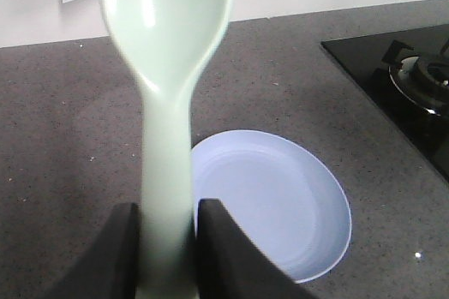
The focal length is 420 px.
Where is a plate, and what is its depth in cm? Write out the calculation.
Position in the image: (286, 200)
Edge pixels: (199, 142), (346, 249)
Apparent size = √((346 - 199)² + (249 - 142)²) = 182 px
Physical size ≈ 21.9 cm
Distance = focal length · physical size / apparent size = 420 · 21.9 / 182 = 50.5 cm
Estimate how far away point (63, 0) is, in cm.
62.1
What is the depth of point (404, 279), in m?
0.506
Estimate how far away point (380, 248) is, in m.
0.530
